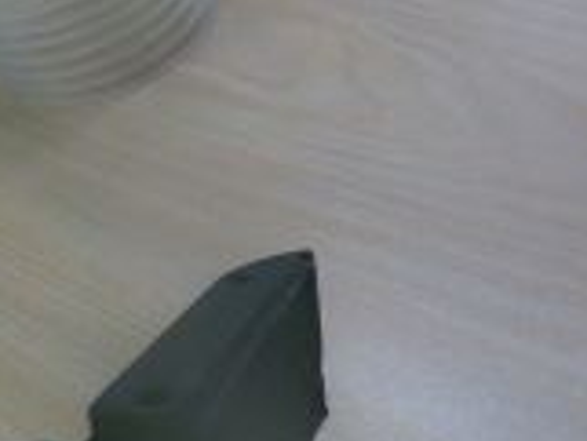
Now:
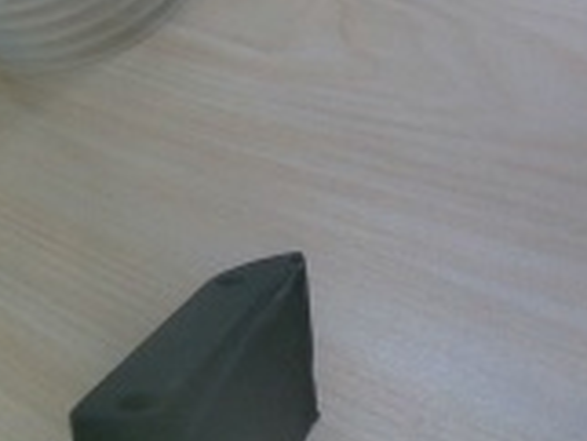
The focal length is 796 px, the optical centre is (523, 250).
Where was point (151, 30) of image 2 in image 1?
[161, 67]
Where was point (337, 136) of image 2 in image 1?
[343, 178]
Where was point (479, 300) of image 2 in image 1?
[481, 345]
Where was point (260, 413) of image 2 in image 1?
on the gripper
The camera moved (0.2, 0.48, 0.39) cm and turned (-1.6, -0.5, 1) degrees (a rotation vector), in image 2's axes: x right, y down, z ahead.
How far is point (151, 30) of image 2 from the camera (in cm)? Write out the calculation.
Same point in image 1: (161, 67)
Lens distortion: small
With the camera's turn undone = (161, 67) rotated by (1.6, 0.5, -1) degrees = (164, 51)
Disparity in y = 51 - 30 = 21 px
Pixels from centre = 51 - 250 = -199 px
Depth = (focal length * move down - pixels from centre * move ahead) / disparity = (796 * 0.48 - (-199) * 0.39) / 21 = (382.08 - (-77.61)) / 21 = 459.69 / 21 = 21.9 cm
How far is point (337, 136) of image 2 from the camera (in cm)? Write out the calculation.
Same point in image 1: (343, 178)
Lens distortion: small
With the camera's turn undone = (343, 178) rotated by (1.6, 0.5, -1) degrees = (348, 159)
Disparity in y = 159 - 136 = 23 px
Pixels from centre = 159 - 250 = -91 px
Depth = (focal length * move down - pixels from centre * move ahead) / disparity = (796 * 0.48 - (-91) * 0.39) / 23 = (382.08 - (-35.49)) / 23 = 417.57 / 23 = 18.2 cm
